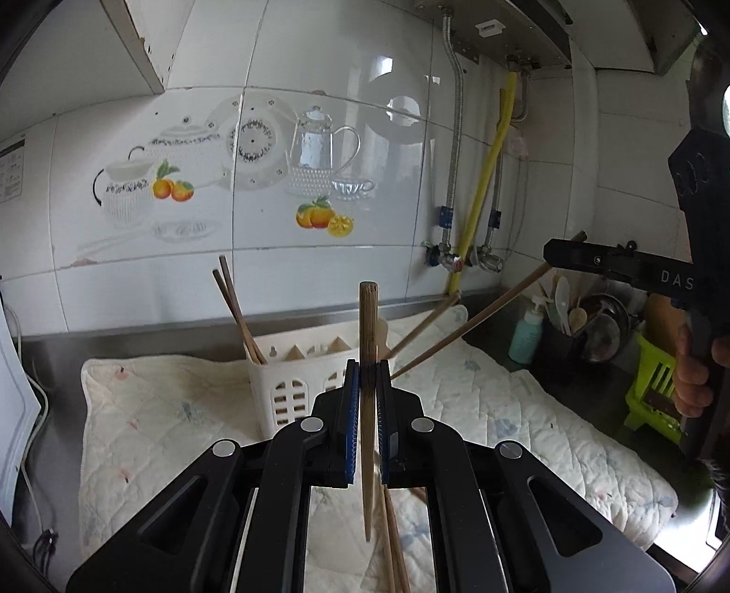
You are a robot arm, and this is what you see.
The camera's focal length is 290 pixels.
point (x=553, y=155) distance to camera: 521mm.
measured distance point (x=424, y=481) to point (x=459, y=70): 577mm.
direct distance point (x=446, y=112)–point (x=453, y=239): 276mm.
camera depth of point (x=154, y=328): 354mm.
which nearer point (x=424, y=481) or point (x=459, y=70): Point (x=424, y=481).
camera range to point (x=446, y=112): 472mm.
